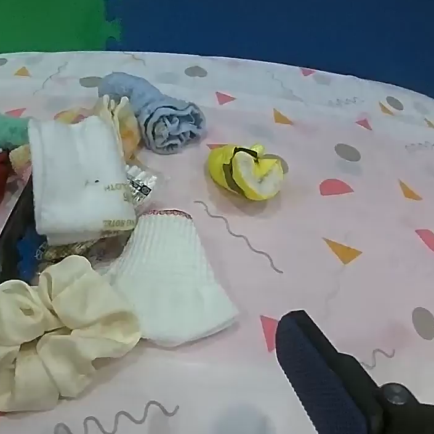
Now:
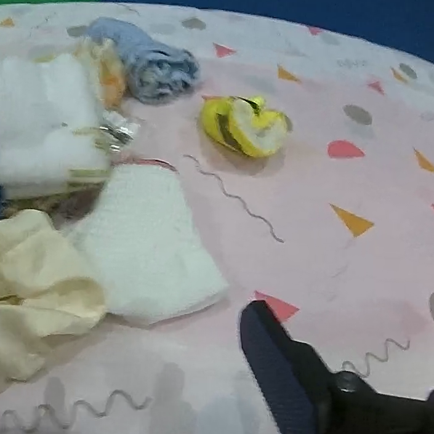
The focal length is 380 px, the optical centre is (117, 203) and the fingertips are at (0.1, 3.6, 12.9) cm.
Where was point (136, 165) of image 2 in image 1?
[157, 215]
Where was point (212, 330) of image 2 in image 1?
[226, 349]
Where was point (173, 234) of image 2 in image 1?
[191, 271]
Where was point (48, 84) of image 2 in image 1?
[81, 145]
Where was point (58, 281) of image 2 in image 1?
[103, 315]
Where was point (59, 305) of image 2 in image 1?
[102, 334]
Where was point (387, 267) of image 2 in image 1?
[373, 288]
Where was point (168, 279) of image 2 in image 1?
[189, 309]
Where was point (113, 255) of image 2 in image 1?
[142, 290]
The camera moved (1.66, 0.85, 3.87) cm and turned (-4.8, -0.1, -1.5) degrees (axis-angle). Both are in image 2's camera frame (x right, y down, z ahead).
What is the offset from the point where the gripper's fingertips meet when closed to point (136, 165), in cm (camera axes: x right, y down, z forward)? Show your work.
Match in image 1: (157, 215)
Lens distortion: small
With the camera's turn undone = (157, 215) rotated by (4.8, 0.1, 1.5) degrees = (158, 184)
Shift in x = 158 - 136 = 22 px
Pixels from centre = 158 - 117 = 41 px
Depth = (focal length * move right - pixels from centre * move ahead) / shift = (380 * 1.66 - 41 * 3.87) / 22 = (630.8 - 158.67) / 22 = 472.13 / 22 = 21.5 cm
Right of the camera = (x - centre x) * depth / focal length = (136 - 117) * 21.5 / 380 = 1.1 cm
Down from the camera = (y - centre y) * depth / focal length = (165 - 203) * 21.5 / 380 = -2.1 cm
From the fingertips = (right, down, depth) - fingertips = (1.1, -2.1, 21.5) - (0.1, 3.6, 12.9) = (1.0, -5.7, 8.6) cm
Is that point where the fingertips would close? no
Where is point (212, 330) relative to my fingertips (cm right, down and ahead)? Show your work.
Match in image 1: (226, 349)
Lens distortion: too large to triangulate
Depth ≈ 18.0 cm
Right of the camera ≈ 4.8 cm
Down from the camera ≈ 6.4 cm
From the fingertips = (right, down, depth) - fingertips = (4.8, 6.4, 18.0) - (0.1, 3.6, 12.9) = (4.7, 2.8, 5.1) cm
Is that point where the fingertips would close? no
